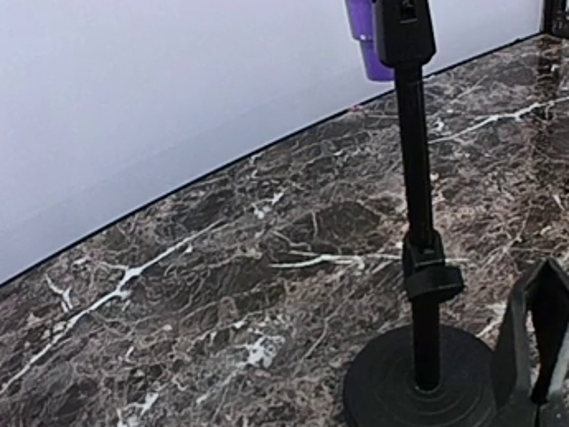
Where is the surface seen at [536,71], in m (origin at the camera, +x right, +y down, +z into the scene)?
(0.351, -0.208, 0.731)

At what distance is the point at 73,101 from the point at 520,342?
0.50 m

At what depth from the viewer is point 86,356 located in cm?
43.9

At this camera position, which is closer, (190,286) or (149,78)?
(190,286)

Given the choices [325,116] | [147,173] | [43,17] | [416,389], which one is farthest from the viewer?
[325,116]

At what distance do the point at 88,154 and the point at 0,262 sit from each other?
149 mm

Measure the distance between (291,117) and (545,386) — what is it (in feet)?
1.95

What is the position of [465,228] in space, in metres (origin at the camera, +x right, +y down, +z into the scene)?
(0.163, 0.012, 0.493)

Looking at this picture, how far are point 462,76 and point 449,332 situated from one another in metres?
0.46

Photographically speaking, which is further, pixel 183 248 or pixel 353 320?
pixel 183 248

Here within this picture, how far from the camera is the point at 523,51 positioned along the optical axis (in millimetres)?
787

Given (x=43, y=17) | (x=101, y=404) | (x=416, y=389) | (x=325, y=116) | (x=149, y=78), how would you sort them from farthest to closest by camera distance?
(x=325, y=116)
(x=149, y=78)
(x=43, y=17)
(x=101, y=404)
(x=416, y=389)

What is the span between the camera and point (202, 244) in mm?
529

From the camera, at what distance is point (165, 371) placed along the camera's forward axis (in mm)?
415

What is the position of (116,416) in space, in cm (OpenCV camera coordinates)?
(-12.7, 14.7, 38.8)

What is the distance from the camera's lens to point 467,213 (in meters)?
0.51

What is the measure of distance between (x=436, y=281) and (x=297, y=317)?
199mm

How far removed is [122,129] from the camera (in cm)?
57.1

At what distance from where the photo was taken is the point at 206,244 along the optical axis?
52.6 cm

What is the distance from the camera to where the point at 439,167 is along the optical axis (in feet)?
1.88

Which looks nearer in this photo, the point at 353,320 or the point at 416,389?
the point at 416,389

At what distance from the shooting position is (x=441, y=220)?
0.51 meters

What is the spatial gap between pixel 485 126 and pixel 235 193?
29.8 cm
